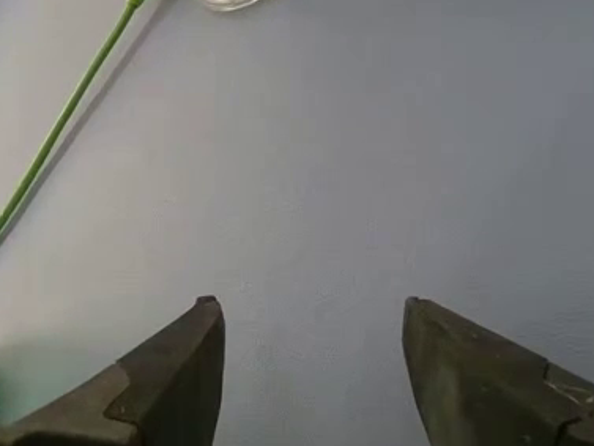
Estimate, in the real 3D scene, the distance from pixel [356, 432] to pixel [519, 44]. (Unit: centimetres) 11.2 centimetres
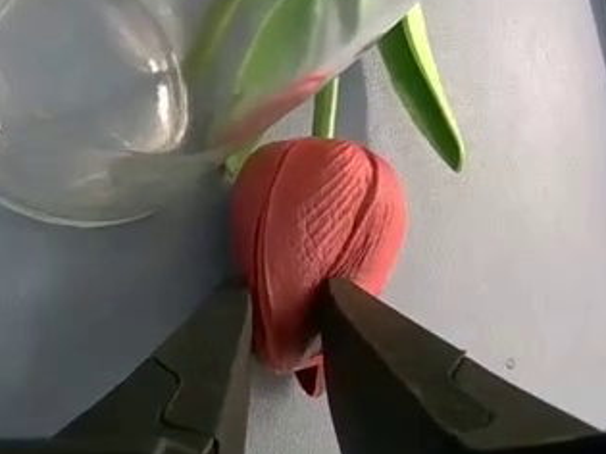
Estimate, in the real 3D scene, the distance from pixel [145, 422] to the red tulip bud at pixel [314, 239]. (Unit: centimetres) 5.2 centimetres
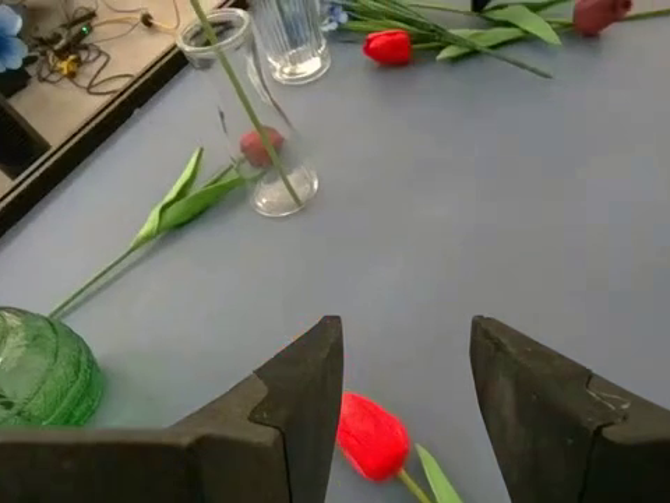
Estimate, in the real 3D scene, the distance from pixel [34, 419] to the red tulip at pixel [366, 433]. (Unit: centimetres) 18.7 centimetres
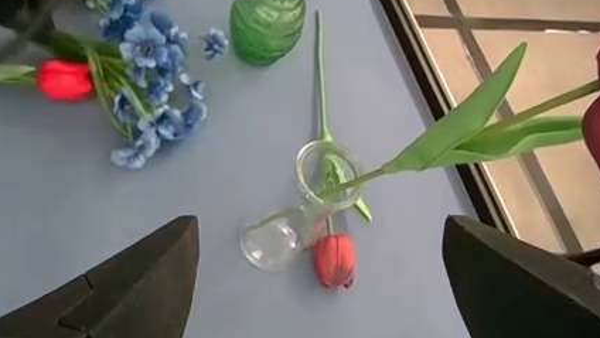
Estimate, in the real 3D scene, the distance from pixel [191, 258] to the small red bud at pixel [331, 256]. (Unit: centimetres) 30.4 centimetres
